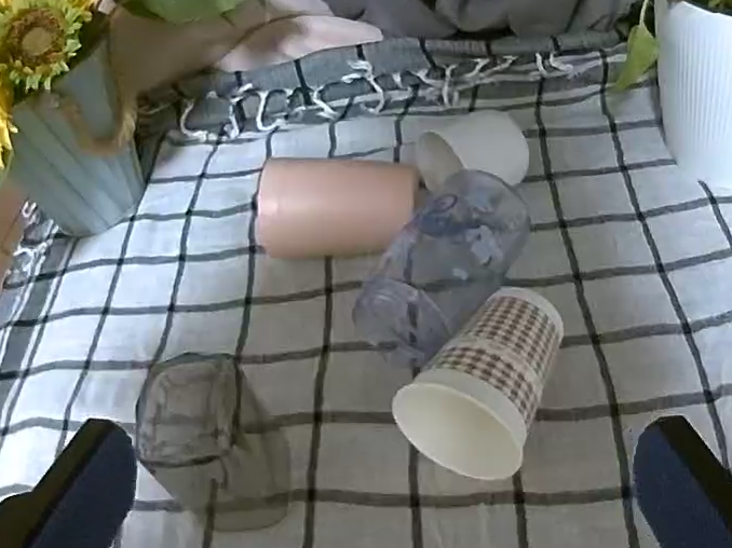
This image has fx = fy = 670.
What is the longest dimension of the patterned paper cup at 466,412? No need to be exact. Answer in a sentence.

Lengthwise, the patterned paper cup at 466,412 comes in at around 10 cm.

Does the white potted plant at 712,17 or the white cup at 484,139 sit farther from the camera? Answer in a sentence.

Between the white potted plant at 712,17 and the white cup at 484,139, the one lying at greater depth is the white cup.

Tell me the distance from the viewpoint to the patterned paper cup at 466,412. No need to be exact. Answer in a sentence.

The depth of the patterned paper cup at 466,412 is 31 cm.

